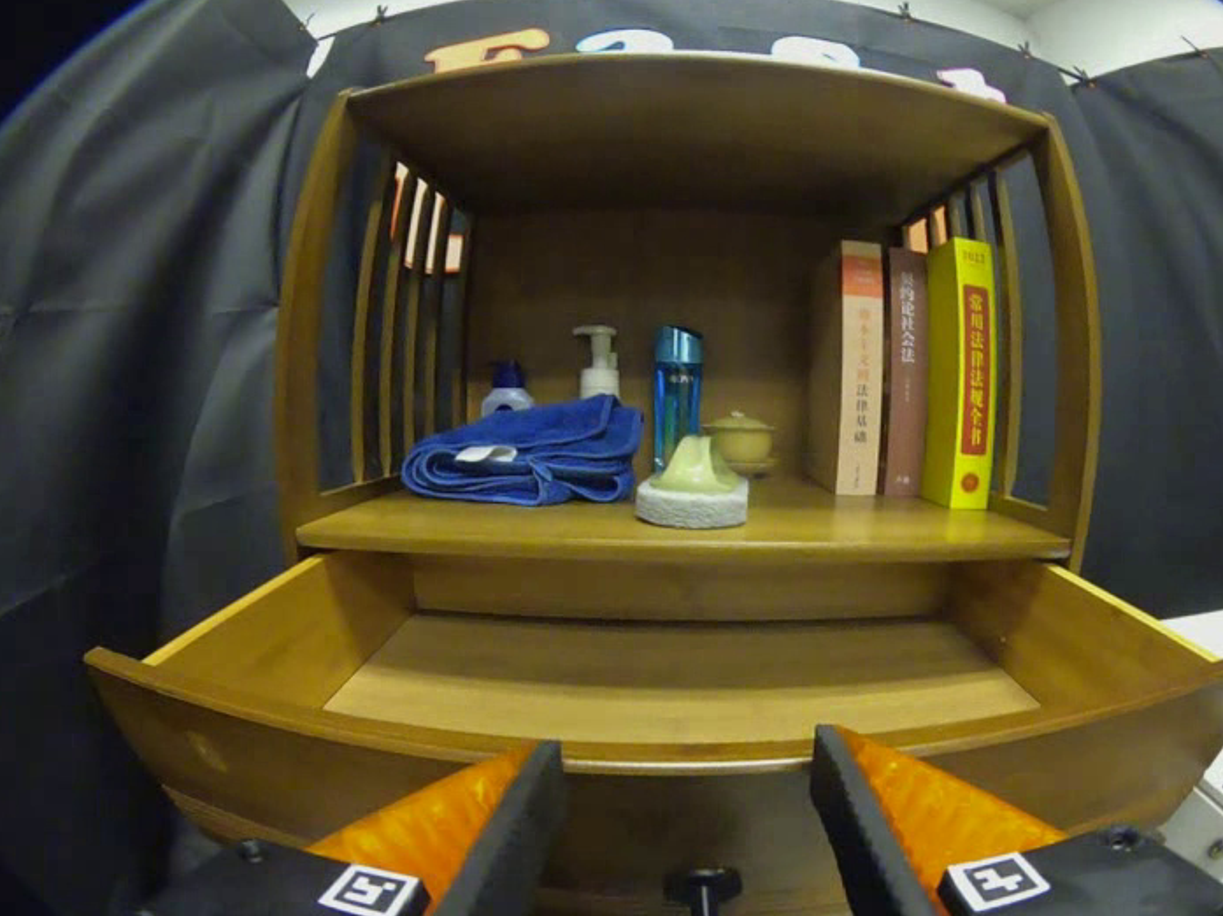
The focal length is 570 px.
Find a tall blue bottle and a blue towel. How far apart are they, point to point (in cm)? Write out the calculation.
Tall blue bottle: at (672, 343), depth ≈ 59.6 cm
Blue towel: at (571, 439), depth ≈ 45.5 cm
Difference in the image plane ≈ 16.6 cm
Depth difference = 59.6 − 45.5 = 14.1 cm
Straight-line distance = √(difference in the image plane² + depth difference²) = √(16.6² + 14.1²) = 21.8 cm
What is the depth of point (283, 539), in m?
0.329
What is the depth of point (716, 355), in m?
0.664
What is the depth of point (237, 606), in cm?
24.8
